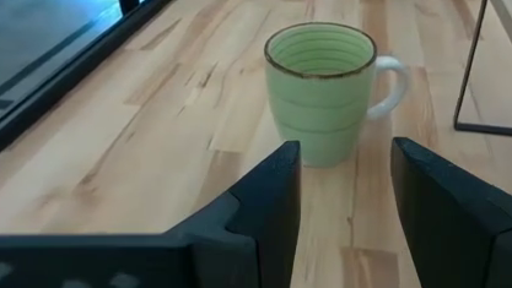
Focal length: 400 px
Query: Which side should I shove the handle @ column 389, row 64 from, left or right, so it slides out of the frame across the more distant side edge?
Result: right
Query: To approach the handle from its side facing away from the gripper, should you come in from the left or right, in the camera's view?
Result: right
